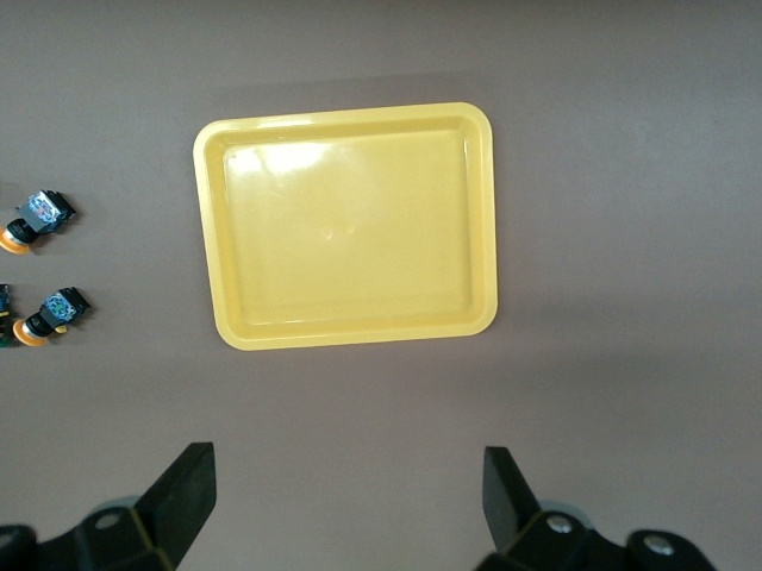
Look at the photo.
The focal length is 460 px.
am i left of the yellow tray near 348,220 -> no
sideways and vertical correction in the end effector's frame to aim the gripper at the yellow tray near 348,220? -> left: 28 mm, then up: 94 mm
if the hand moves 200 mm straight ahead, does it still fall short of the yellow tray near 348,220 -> yes
